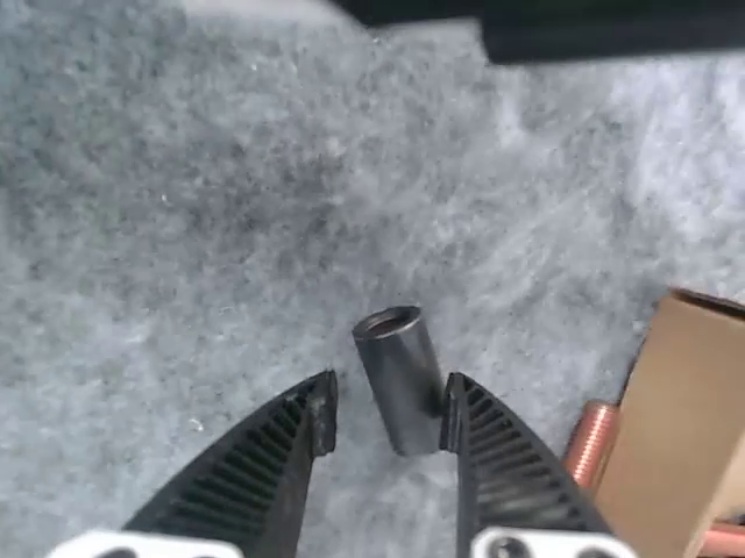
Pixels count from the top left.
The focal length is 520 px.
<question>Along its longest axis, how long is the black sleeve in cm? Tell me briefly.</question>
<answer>I make the black sleeve about 3.6 cm.</answer>
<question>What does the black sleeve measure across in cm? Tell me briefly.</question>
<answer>Best guess: 1.7 cm.</answer>
